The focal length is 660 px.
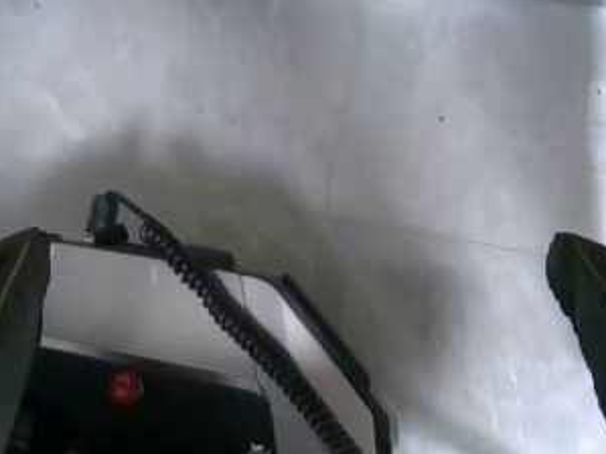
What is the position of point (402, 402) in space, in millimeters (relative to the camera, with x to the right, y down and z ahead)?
(111, 198, 750)

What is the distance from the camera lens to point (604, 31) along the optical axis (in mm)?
736

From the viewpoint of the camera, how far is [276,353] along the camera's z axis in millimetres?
536

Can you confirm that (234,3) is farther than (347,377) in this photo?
Yes

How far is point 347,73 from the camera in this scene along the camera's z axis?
0.778 metres

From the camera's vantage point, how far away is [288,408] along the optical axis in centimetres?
53.3

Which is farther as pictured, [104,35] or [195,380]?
[104,35]

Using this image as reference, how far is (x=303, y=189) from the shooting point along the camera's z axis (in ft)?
2.567

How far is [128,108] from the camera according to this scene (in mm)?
823

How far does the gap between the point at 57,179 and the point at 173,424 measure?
0.419 m

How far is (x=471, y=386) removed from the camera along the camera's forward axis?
73.8 centimetres

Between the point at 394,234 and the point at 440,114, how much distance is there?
142mm

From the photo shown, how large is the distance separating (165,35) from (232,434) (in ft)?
1.646

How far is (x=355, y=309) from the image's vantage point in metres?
0.764

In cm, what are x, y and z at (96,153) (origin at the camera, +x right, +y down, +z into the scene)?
(-26.0, -9.3, 82.9)

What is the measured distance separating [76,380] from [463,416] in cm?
41.9

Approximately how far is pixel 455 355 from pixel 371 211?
185mm

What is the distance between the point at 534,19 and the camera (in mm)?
747

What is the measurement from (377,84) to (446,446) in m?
0.414

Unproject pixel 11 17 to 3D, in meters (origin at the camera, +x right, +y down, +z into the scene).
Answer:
(-0.375, -0.270, 0.845)

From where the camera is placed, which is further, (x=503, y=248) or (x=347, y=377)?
(x=503, y=248)
